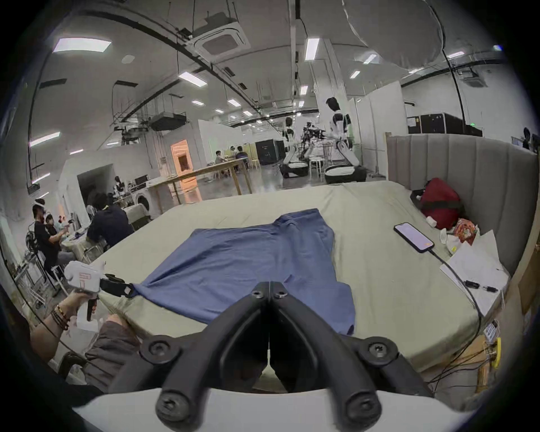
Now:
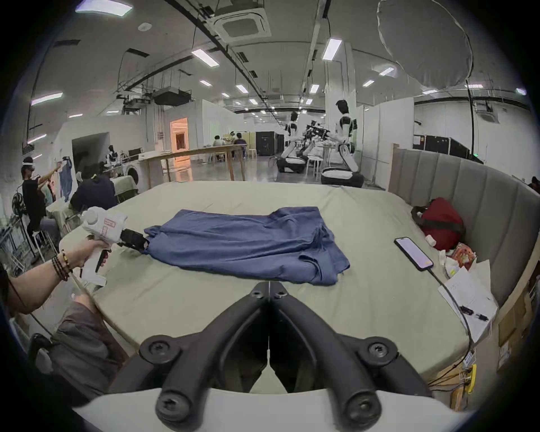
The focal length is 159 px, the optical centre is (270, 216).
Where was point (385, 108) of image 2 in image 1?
[374, 96]
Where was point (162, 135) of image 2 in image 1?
[164, 159]
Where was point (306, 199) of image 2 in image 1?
[307, 202]
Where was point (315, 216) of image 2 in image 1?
[315, 217]
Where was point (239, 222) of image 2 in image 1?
[248, 233]
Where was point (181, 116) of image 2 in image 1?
[180, 139]
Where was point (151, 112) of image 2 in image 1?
[150, 139]
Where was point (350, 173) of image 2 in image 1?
[352, 168]
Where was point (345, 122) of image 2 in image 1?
[338, 119]
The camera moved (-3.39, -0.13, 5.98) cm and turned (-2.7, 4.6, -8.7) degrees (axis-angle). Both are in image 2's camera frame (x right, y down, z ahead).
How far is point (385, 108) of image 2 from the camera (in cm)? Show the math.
In image 1: (374, 96)
Lens distortion: too large to triangulate
Depth by eye ≈ 205.0 cm
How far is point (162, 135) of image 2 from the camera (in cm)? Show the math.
In image 1: (164, 159)
Lens distortion: too large to triangulate
Depth by eye ≈ 603.6 cm
